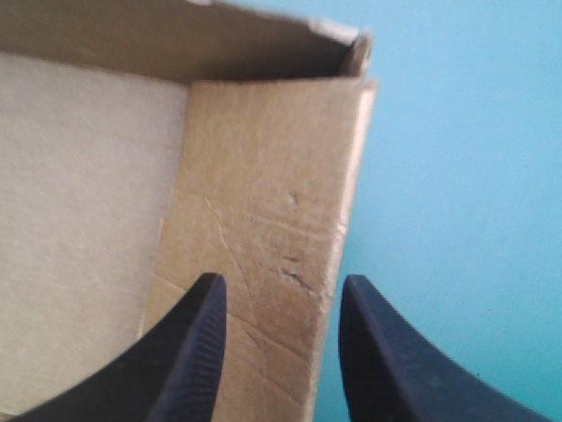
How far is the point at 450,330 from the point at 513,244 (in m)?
0.055

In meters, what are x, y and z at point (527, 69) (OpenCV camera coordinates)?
(0.126, -0.073, 0.241)

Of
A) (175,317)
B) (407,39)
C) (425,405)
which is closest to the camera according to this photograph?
(425,405)

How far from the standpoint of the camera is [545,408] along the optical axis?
24.5 centimetres

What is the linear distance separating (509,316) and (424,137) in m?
0.102

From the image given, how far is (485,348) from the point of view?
0.805 feet

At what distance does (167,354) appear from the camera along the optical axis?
82 mm

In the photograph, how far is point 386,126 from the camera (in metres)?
0.243

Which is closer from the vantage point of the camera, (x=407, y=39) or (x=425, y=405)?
(x=425, y=405)

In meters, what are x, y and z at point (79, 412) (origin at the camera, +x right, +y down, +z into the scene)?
(-0.027, 0.027, 0.064)

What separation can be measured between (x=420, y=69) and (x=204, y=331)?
7.71 inches

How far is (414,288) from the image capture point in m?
0.249

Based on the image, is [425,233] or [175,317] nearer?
[175,317]

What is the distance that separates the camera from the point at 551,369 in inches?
9.64

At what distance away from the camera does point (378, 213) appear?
0.247m

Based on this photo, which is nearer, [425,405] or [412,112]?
[425,405]

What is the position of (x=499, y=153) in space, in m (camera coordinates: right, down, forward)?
(0.113, -0.030, 0.245)

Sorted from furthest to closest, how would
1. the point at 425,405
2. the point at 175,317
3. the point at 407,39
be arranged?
the point at 407,39, the point at 175,317, the point at 425,405

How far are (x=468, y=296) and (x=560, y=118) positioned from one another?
0.103 metres

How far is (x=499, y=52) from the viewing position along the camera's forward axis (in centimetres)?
24.0

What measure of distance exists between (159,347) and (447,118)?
20.4 cm

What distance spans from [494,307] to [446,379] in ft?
0.635

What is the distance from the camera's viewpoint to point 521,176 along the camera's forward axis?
0.806 ft
